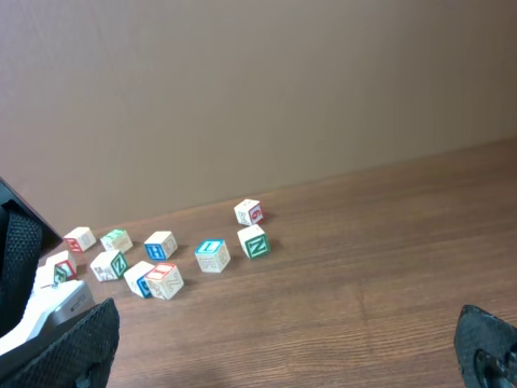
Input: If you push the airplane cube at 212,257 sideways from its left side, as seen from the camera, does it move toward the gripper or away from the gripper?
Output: toward the gripper
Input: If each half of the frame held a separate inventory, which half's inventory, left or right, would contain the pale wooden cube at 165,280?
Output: left
